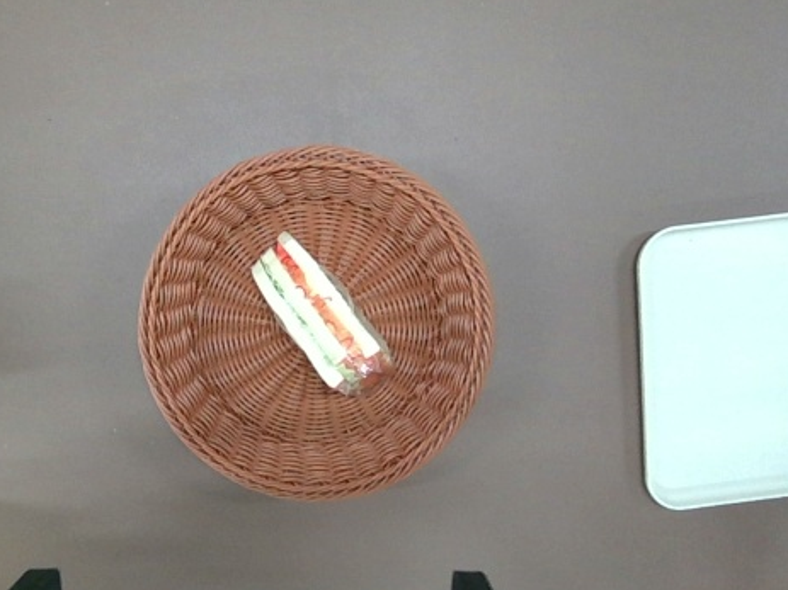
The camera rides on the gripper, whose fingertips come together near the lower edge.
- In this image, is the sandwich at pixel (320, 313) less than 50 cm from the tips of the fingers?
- yep
